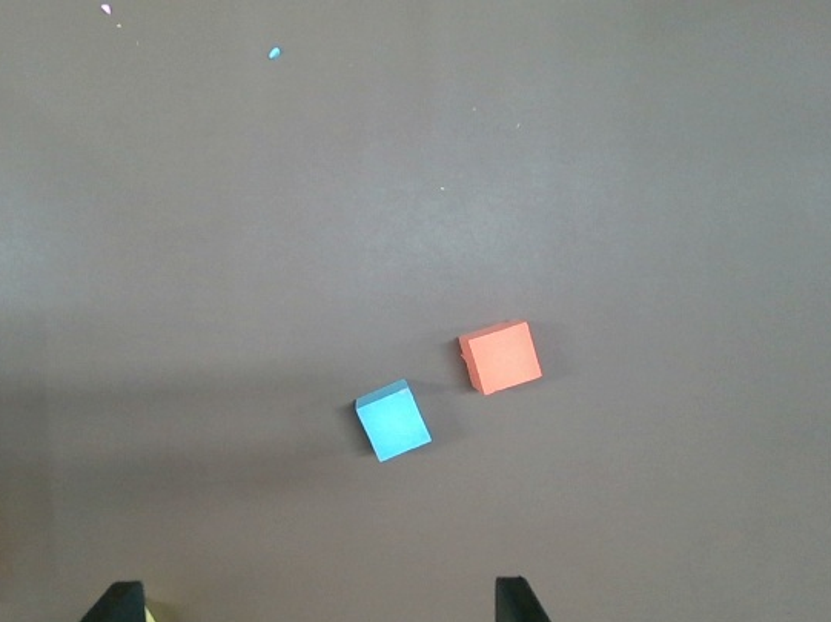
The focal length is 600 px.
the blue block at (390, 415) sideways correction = 4.5 cm right.
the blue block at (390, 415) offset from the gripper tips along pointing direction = 44.0 cm.
